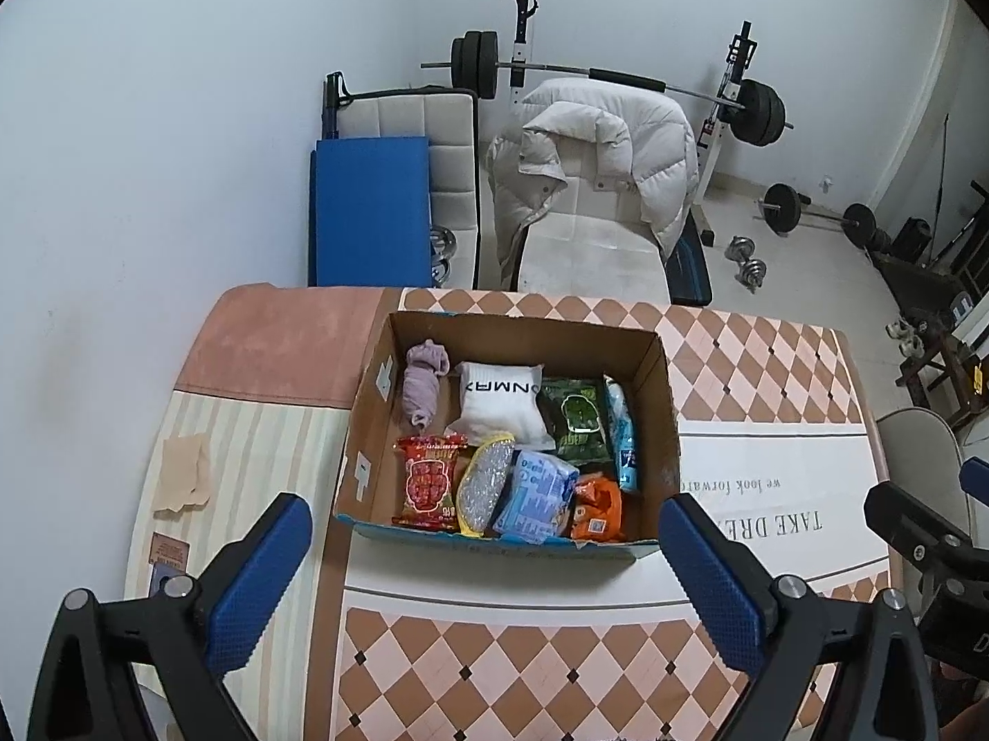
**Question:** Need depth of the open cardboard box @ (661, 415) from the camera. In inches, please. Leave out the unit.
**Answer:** 17.8

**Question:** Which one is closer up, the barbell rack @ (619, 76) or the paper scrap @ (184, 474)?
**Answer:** paper scrap

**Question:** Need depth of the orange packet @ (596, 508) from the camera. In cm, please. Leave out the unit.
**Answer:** 44.7

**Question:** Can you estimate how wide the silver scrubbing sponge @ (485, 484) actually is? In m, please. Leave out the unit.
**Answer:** 0.046

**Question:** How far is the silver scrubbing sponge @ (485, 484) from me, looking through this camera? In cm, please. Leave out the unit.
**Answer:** 44.6

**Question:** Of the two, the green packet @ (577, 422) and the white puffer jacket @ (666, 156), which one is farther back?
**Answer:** white puffer jacket

